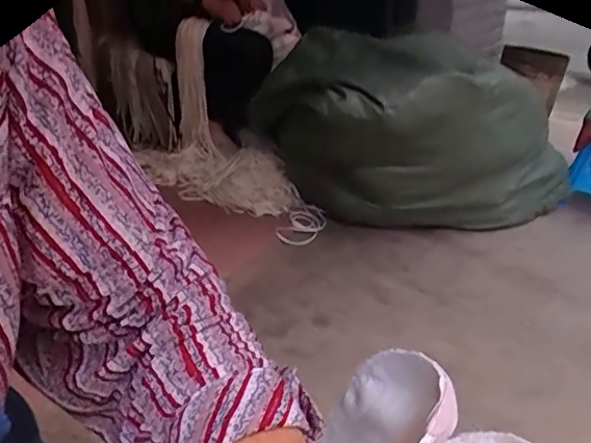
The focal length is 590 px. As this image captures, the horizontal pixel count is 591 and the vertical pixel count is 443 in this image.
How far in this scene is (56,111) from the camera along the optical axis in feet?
0.791

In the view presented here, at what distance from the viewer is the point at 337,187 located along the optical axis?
1542 millimetres

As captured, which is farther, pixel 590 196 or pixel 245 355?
pixel 590 196

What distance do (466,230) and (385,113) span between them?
1.535 ft

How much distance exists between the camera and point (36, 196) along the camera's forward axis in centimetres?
24.0

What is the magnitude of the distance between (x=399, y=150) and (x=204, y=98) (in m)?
0.913

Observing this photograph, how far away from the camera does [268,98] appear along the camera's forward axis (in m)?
1.593

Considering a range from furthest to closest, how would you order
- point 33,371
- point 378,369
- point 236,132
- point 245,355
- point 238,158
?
point 236,132 > point 238,158 > point 378,369 > point 33,371 > point 245,355

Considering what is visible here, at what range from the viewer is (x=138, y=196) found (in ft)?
0.922

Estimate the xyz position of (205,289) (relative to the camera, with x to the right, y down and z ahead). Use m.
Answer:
(-0.046, 0.035, 0.301)

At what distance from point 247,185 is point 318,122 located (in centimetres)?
36.1

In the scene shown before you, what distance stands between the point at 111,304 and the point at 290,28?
6.132ft

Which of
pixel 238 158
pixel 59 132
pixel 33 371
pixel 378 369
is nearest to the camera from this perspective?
pixel 59 132

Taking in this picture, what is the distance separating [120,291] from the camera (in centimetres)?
27.7

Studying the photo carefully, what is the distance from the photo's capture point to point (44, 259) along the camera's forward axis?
0.254 meters

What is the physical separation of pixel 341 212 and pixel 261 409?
1.339 meters

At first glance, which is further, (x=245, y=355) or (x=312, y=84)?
(x=312, y=84)

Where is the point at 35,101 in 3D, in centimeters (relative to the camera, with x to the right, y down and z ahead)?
(-10.5, -4.8, 23.6)

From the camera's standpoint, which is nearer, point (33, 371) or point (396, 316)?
point (33, 371)

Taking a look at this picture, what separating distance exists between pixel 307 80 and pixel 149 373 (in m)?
1.233

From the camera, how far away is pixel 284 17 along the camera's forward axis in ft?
6.731

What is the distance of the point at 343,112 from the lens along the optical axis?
1317 mm

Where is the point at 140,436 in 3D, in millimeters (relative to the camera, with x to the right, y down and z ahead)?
(-73, 101, 276)
